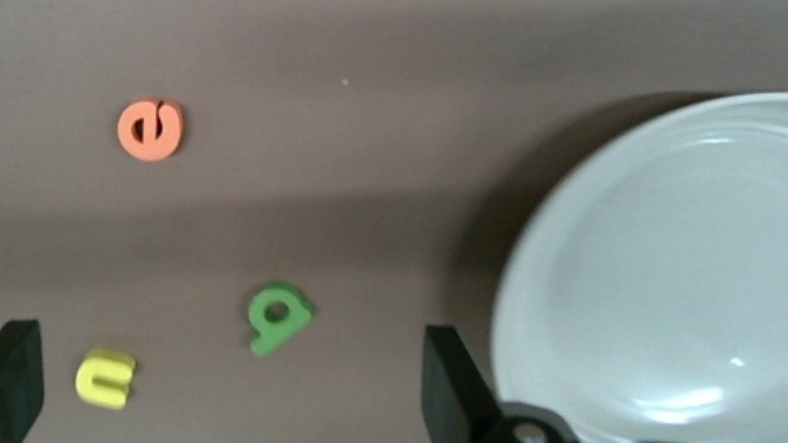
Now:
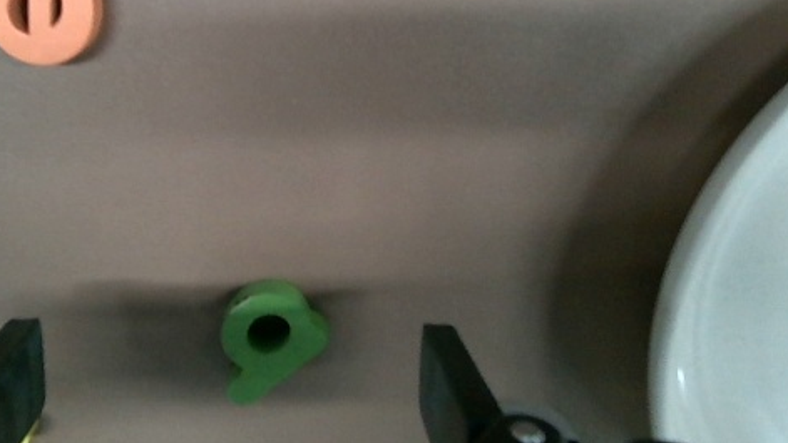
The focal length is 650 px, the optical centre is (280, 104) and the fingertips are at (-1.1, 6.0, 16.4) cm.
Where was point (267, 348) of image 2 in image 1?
[275, 321]
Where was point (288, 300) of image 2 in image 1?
[288, 292]
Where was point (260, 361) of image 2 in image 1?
[270, 328]
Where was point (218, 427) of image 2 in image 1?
[243, 367]
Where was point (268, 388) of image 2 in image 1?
[275, 344]
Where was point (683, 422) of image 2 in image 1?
[512, 363]
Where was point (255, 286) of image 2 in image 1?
[268, 283]
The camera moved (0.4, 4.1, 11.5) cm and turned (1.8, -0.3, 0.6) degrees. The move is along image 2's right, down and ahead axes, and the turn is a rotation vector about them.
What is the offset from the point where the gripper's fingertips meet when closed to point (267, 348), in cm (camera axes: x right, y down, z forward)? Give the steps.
In image 1: (275, 321)
Lens distortion: small
With the camera's turn undone = (275, 321) rotated by (-1.8, 0.3, -0.6) degrees = (281, 344)
Shift in x = 281 - 267 = 14 px
Pixels from centre = 281 - 280 = 1 px
Depth = (focal length * move right - pixels from centre * move ahead) / shift = (650 * 0.4 - 1 * 11.5) / 14 = (260 - 11.5) / 14 = 248.5 / 14 = 17.8 cm
Right of the camera = (x - centre x) * depth / focal length = (267 - 280) * 17.8 / 650 = -0.4 cm
Down from the camera = (y - centre y) * depth / focal length = (348 - 104) * 17.8 / 650 = 6.7 cm
Offset = (right, down, depth) - fingertips = (-0.4, 6.7, 17.8) - (-1.1, 6.0, 16.4) = (0.7, 0.7, 1.4) cm
Between the fingers? maybe
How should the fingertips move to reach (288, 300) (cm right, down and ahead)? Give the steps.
In image 1: (288, 292)
Lens distortion: small
With the camera's turn undone = (288, 292) rotated by (-1.8, 0.3, -0.6) degrees = (294, 314)
Shift in y = 314 - 300 = 14 px
Pixels from centre = 314 - 104 = 210 px
Depth = (focal length * move down - pixels from centre * move ahead) / shift = (650 * 4.1 - 210 * 11.5) / 14 = (2665 - 2415) / 14 = 250 / 14 = 17.9 cm
Right of the camera = (x - centre x) * depth / focal length = (288 - 280) * 17.9 / 650 = 0.2 cm
Down from the camera = (y - centre y) * depth / focal length = (300 - 104) * 17.9 / 650 = 5.4 cm
Offset = (right, down, depth) - fingertips = (0.2, 5.4, 17.9) - (-1.1, 6.0, 16.4) = (1.3, -0.6, 1.5) cm
Between the fingers? maybe
